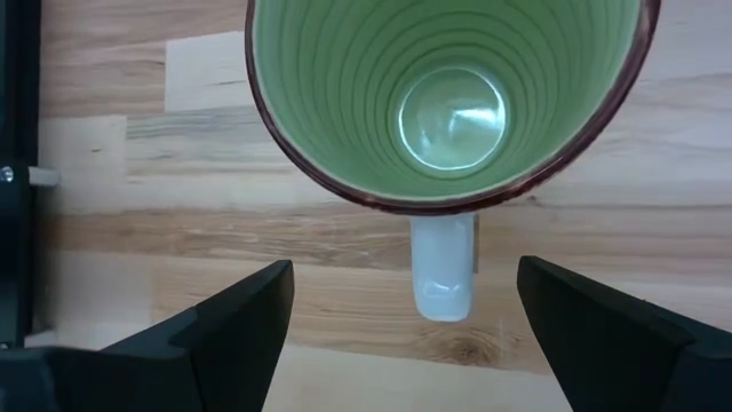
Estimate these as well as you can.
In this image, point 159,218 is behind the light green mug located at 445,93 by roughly 6 cm.
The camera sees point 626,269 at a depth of 16 cm.
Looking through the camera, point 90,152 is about 25 cm away.
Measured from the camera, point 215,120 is 22 cm away.
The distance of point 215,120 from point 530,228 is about 18 cm.
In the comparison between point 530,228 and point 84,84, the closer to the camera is point 530,228.
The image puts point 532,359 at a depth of 17 cm.
